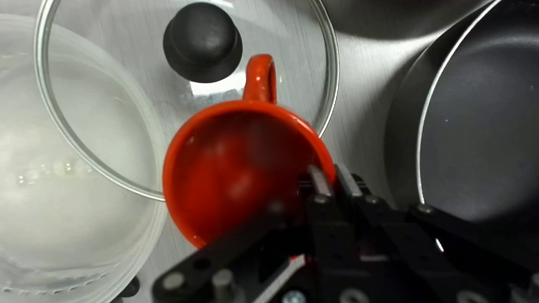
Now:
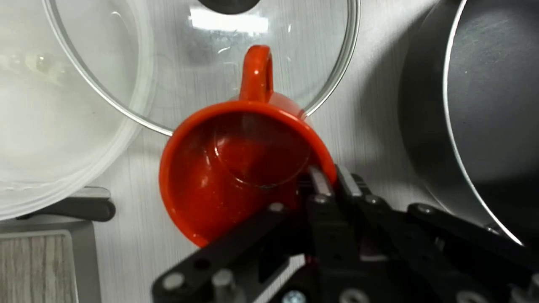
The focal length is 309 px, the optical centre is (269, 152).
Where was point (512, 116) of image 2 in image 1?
[495, 156]
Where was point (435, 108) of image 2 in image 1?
[414, 195]
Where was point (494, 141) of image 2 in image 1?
[481, 181]
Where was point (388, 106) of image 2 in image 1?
[376, 161]
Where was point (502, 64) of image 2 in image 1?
[480, 108]
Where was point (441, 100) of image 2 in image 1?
[417, 192]
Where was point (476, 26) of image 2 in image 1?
[451, 75]
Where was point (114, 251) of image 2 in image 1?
out of view
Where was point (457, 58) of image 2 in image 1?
[437, 108]
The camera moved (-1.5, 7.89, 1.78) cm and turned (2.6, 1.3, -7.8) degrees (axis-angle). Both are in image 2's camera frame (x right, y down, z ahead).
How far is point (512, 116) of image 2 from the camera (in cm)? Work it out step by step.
Match in image 1: (495, 156)
Lens distortion: small
Without the rotation = (495, 156) rotated by (-2.6, -1.3, 7.8) degrees = (482, 200)
Shift in y = 200 - 116 = 84 px
Pixels from centre = 200 - 152 = 48 px
Depth = (focal length * move down - pixels from centre * move ahead) / shift = (309 * 7.89 - 48 * 1.78) / 84 = (2438.01 - 85.44) / 84 = 2352.57 / 84 = 28.0 cm
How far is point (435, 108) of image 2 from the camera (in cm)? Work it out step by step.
Match in image 1: (414, 195)
Lens distortion: small
Without the rotation = (414, 195) rotated by (-2.6, -1.3, 7.8) degrees = (399, 228)
Shift in y = 228 - 108 = 120 px
Pixels from centre = 228 - 152 = 76 px
Depth = (focal length * move down - pixels from centre * move ahead) / shift = (309 * 7.89 - 76 * 1.78) / 120 = (2438.01 - 135.28) / 120 = 2302.73 / 120 = 19.2 cm
